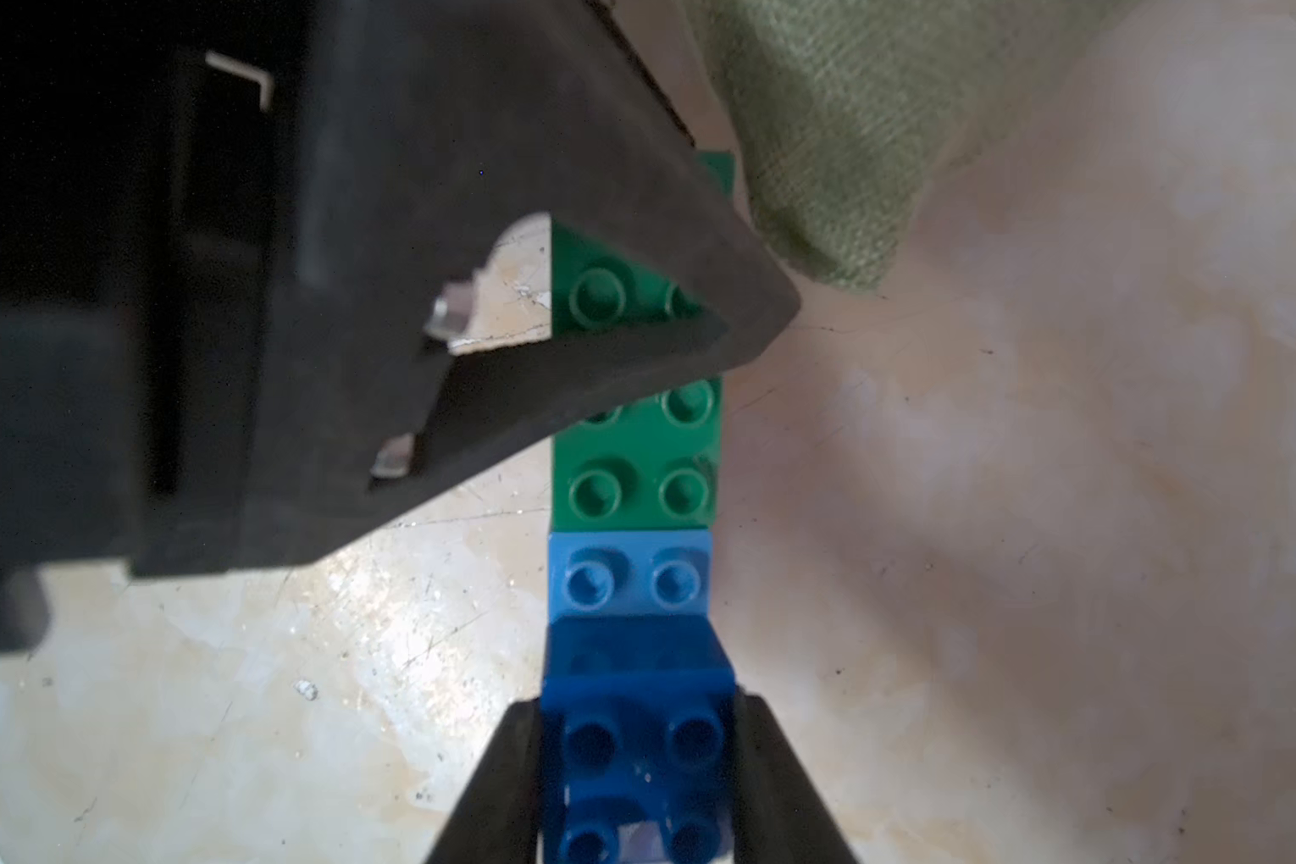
what is distance of the green block @ <634, 460> to the camera 109 millimeters
what is distance of the blue block @ <628, 573> to the camera 109 millimeters
I'm about to grab the blue block @ <628, 573>. How wide is it? 16 millimeters
How long is the blue block @ <628, 573> from one end to the other? 31 millimeters
